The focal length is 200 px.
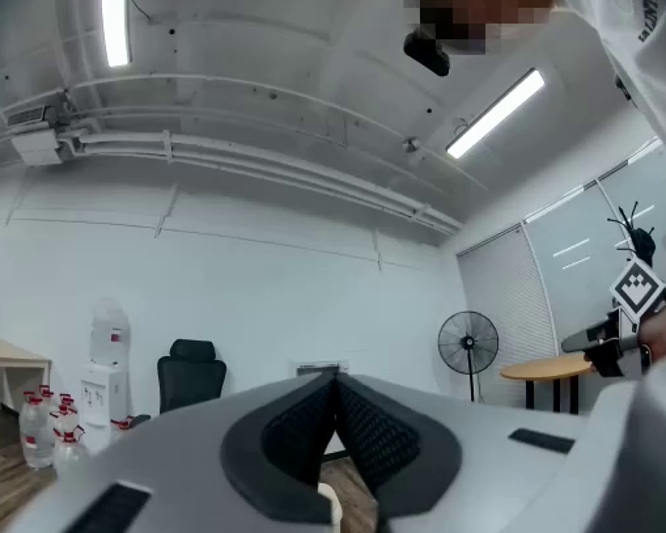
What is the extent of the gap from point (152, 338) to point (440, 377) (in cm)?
324.4

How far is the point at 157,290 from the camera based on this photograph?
1.365m

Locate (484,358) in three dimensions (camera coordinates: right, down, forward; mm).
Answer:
(1890, 1113, 1954)

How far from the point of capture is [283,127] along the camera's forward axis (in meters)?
1.797

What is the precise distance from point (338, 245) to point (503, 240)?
2.234m

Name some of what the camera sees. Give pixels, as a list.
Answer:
- bin (335,510)

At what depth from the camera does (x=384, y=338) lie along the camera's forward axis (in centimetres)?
211.1

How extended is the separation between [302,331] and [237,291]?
71.2cm

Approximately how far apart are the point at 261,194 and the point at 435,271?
2.708 m

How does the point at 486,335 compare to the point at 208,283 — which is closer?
the point at 208,283

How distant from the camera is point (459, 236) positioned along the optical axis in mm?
2810

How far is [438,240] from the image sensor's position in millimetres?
3160

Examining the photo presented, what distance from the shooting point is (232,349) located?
4.830ft

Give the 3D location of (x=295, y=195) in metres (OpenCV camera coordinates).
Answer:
(-0.466, -0.879, 2.354)

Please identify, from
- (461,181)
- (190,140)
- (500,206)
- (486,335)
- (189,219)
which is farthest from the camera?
(461,181)

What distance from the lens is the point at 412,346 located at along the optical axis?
7.330 ft

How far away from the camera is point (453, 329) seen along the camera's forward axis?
2.259 m

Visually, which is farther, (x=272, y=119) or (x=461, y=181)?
(x=461, y=181)
